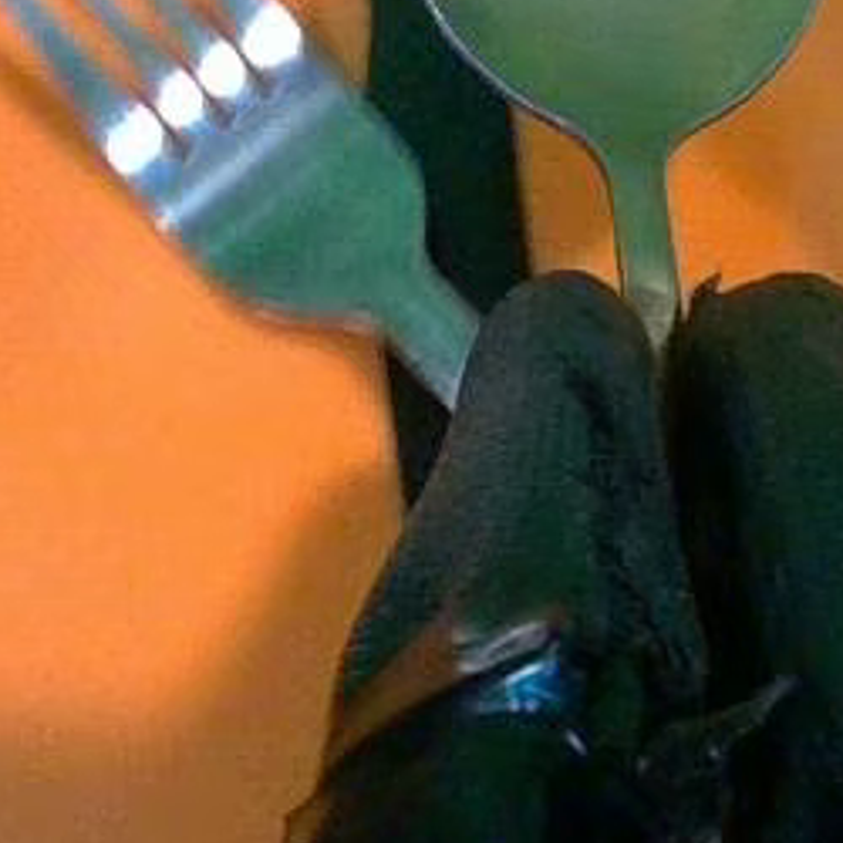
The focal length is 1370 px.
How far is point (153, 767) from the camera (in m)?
0.128
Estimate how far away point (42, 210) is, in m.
0.149
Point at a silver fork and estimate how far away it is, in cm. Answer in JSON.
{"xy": [241, 143], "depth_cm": 14.9}
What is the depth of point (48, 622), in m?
0.134
